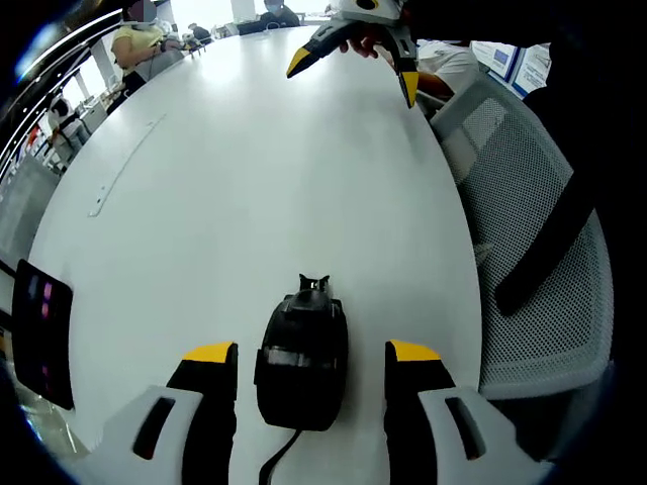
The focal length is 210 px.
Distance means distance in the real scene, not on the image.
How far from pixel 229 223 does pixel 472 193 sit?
32.8 centimetres

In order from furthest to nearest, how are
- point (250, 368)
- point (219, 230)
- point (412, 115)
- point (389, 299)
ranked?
point (412, 115) > point (219, 230) > point (389, 299) > point (250, 368)

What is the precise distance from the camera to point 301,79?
0.384 m

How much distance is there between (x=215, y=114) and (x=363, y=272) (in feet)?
1.292

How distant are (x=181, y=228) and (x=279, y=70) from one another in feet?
1.618

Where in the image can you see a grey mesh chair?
(507, 222)

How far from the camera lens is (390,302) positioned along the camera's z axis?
19.0cm

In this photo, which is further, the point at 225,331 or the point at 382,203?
the point at 382,203

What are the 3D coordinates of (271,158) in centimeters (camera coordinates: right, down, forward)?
(-6.3, -11.6, 26.4)

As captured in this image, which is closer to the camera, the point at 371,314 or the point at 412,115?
the point at 371,314

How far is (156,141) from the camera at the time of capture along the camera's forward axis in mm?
306

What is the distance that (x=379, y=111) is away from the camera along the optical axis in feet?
1.048

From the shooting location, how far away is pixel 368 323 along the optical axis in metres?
0.182

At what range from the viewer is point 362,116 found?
310 millimetres

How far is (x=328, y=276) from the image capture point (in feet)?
0.631

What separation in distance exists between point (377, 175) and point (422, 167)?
7.5cm

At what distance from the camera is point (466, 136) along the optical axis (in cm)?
24.9

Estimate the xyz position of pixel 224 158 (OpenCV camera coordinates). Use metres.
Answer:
(-0.134, -0.125, 0.267)
